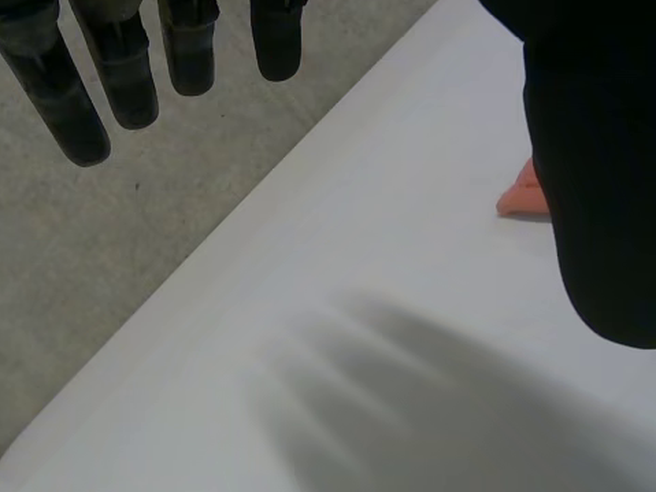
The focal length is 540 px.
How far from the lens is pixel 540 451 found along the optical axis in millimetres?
172

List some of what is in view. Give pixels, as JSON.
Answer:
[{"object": "orange towel", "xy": [522, 193]}]

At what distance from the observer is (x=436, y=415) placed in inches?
8.27

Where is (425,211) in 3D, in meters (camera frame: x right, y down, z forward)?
(0.059, -0.020, 0.336)

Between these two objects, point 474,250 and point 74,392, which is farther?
point 74,392

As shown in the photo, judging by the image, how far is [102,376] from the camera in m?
0.531

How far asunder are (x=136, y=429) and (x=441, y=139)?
1.013 ft

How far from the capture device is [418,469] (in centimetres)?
19.6

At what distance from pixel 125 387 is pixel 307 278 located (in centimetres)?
21.2

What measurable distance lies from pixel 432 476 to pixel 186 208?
51.0cm

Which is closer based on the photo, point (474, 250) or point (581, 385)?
point (581, 385)

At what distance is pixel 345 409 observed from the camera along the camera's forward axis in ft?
0.814

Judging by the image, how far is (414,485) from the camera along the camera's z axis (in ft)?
0.629

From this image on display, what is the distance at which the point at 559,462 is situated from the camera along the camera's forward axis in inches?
6.50

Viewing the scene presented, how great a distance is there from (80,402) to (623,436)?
1.659 ft

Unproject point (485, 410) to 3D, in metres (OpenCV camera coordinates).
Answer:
(0.058, 0.061, 0.197)

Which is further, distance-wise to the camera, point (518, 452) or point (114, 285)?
point (114, 285)

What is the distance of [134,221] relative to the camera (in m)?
0.617
